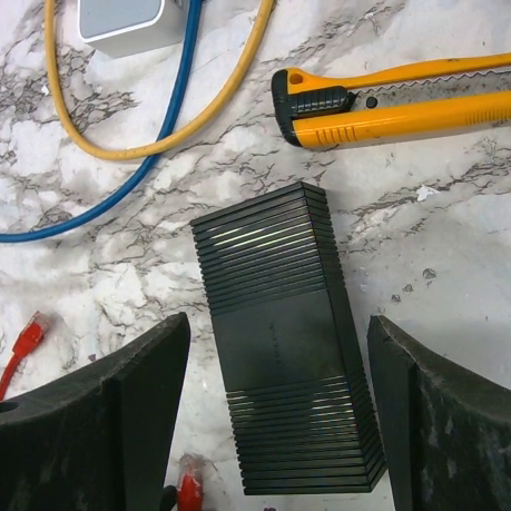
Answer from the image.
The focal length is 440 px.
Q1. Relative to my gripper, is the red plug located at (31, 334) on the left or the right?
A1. Left

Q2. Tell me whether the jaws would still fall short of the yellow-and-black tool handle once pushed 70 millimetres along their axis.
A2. Yes

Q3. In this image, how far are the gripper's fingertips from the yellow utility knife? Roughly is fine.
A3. 123 millimetres

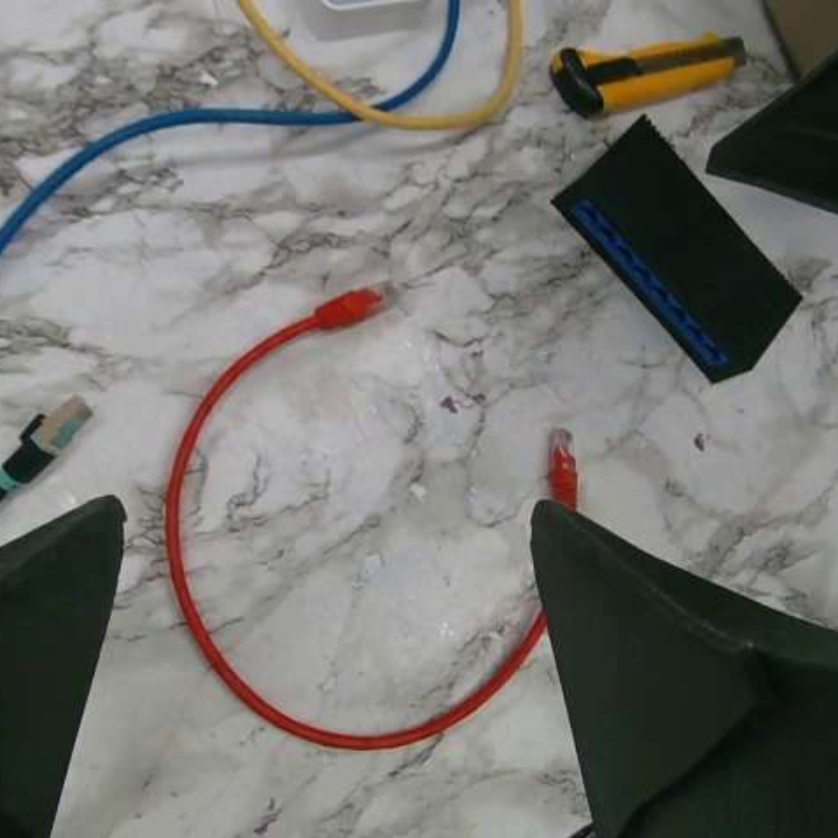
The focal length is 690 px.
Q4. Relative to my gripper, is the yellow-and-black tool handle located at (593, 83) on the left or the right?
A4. Right

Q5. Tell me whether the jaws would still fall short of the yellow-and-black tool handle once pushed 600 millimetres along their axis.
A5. No

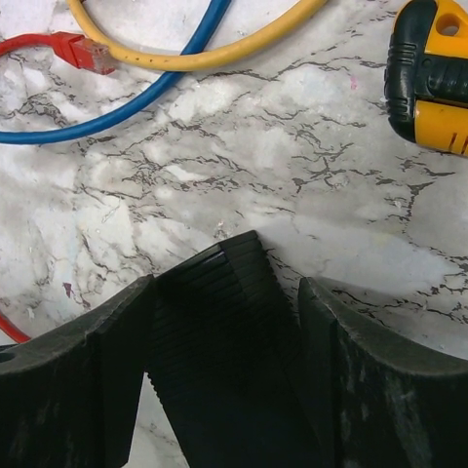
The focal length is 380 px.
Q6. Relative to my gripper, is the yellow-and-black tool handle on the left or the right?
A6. Right

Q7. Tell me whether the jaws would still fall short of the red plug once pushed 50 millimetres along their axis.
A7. Yes

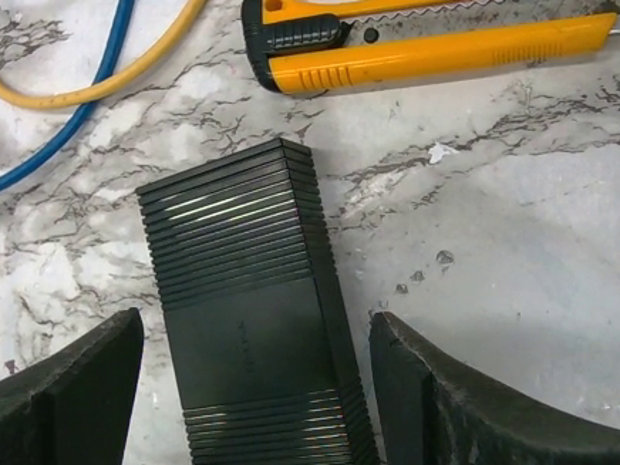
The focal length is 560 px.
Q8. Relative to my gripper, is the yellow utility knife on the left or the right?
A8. Right

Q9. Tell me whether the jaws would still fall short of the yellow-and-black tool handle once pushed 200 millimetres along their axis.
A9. No

